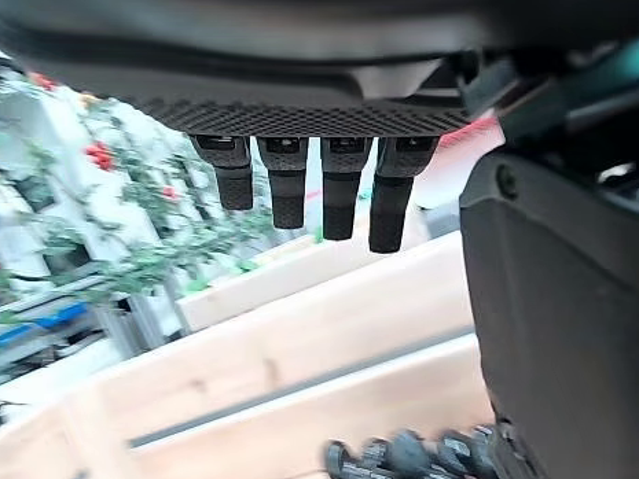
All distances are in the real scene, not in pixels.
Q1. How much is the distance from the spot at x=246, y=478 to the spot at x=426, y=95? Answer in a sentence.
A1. The estimated distance from the spot at x=426, y=95 to the spot at x=246, y=478 is 13.9 inches.

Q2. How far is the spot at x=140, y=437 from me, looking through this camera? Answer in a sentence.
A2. The spot at x=140, y=437 sits 13.5 inches from the camera.

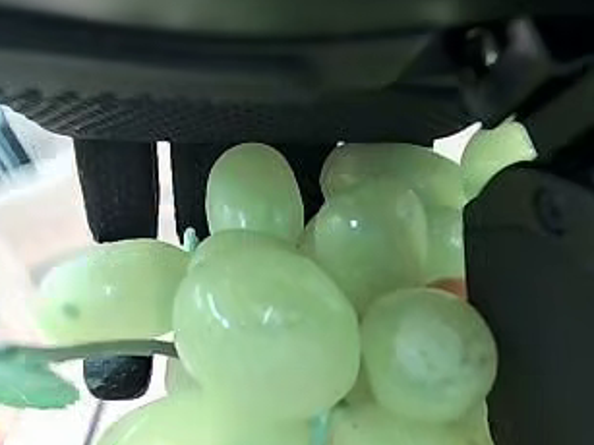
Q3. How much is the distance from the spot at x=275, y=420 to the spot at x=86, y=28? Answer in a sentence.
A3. The estimated distance from the spot at x=86, y=28 to the spot at x=275, y=420 is 2.0 inches.

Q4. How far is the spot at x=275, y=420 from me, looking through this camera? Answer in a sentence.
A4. The spot at x=275, y=420 sits 2.9 inches from the camera.

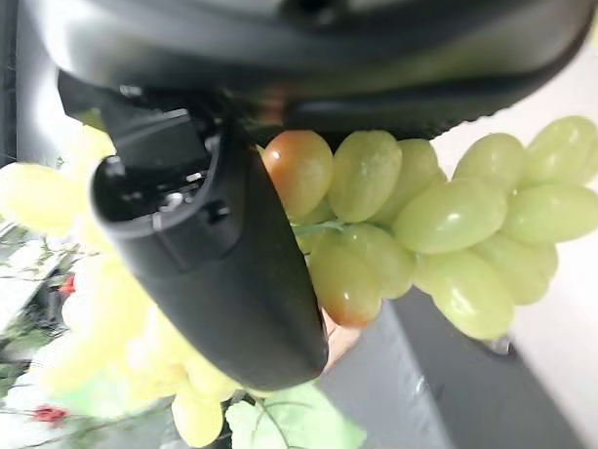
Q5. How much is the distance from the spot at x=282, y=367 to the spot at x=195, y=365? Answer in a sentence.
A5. The estimated distance from the spot at x=195, y=365 to the spot at x=282, y=367 is 1.1 inches.

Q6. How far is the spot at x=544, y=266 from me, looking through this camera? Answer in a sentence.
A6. The spot at x=544, y=266 sits 3.9 inches from the camera.

